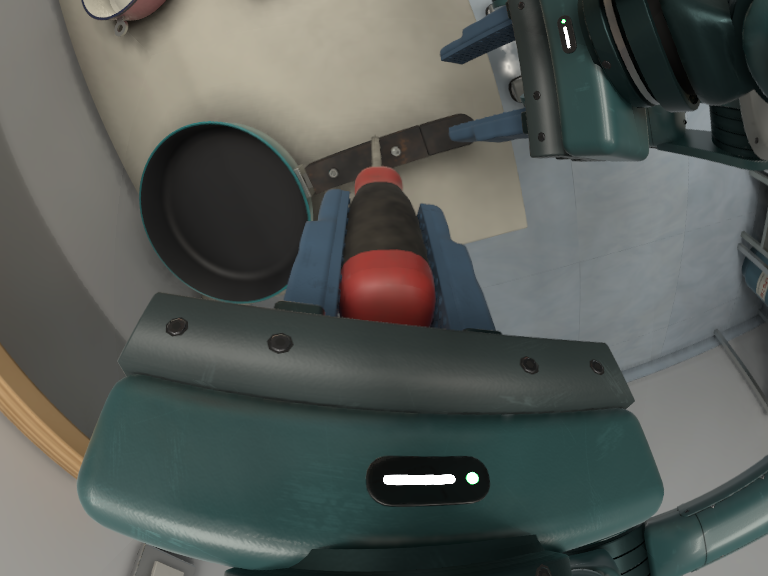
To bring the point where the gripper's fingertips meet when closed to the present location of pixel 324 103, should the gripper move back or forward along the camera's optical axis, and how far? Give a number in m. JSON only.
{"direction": "forward", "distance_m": 0.155}

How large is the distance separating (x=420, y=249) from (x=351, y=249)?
0.071ft

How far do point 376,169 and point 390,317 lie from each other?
93 mm

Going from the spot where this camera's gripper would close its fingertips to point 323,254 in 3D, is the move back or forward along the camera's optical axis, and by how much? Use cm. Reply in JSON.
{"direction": "back", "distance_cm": 4.7}

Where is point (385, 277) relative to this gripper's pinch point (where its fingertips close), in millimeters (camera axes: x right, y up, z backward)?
(2, -29, 56)

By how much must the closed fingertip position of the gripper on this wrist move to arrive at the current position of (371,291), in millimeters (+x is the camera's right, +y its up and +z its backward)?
(-2, -33, 56)

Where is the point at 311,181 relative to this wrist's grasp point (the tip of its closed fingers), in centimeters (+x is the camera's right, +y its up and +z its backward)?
(-6.7, 6.8, -15.8)

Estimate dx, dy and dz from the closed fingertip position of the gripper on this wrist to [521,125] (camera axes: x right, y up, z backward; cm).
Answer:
(7.6, 5.6, -1.3)

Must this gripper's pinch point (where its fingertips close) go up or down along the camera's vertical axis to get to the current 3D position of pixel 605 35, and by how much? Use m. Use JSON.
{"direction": "up", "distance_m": 0.063}

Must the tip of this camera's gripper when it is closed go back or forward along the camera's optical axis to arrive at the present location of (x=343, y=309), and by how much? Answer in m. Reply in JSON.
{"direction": "back", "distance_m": 0.051}

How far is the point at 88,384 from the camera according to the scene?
257 mm

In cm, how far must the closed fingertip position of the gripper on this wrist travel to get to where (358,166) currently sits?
16.8

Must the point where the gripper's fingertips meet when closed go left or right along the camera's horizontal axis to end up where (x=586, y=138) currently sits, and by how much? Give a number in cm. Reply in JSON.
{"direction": "right", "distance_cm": 8.5}

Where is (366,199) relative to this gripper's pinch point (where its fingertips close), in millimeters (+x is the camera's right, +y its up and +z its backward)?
(-6, 2, 20)

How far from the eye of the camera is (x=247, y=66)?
0.281 metres

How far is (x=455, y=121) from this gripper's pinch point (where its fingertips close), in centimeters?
17.4

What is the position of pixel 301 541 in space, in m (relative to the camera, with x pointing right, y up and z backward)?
(-0.011, -0.033, -0.035)

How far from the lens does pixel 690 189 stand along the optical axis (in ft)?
3.384

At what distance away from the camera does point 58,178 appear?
252mm
